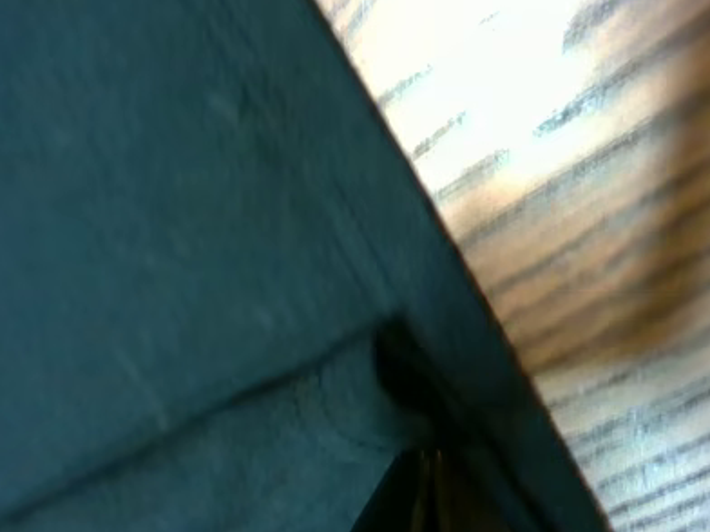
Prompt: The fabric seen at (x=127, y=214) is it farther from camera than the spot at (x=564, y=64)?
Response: Yes.

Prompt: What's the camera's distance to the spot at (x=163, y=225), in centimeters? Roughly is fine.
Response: 12

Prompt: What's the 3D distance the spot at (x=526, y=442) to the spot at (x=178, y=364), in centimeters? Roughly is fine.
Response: 8

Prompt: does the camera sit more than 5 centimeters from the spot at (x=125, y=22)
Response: Yes.

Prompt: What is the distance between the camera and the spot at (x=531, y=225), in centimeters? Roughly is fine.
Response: 9

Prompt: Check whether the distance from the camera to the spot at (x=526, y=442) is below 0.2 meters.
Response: Yes.

